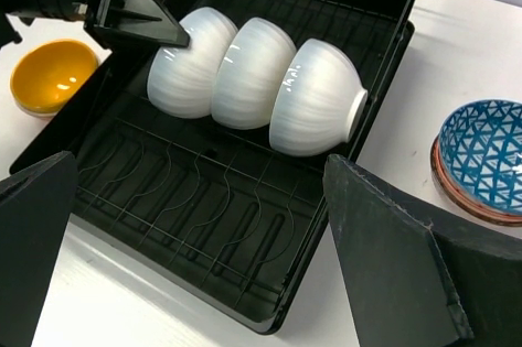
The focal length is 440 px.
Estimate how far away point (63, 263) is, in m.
0.474
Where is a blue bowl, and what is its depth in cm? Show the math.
Position in the image: (497, 143)
Opposite edges: (498, 100), (498, 209)
Size in pixels = 209 − 100 = 109 px
Physical size ≈ 10.7 cm
Distance = focal length × physical size ÷ size in pixels = 440 × 10.7 ÷ 109 = 43.2 cm
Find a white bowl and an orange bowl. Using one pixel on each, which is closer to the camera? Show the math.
White bowl: pixel (262, 51), depth ≈ 41.1 cm
Orange bowl: pixel (51, 73), depth ≈ 58.4 cm
Compare the depths: 41.1 < 58.4
Answer: white bowl
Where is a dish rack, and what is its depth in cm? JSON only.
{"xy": [222, 213], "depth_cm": 45.9}
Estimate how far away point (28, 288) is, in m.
0.112
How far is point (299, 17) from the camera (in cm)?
59.2
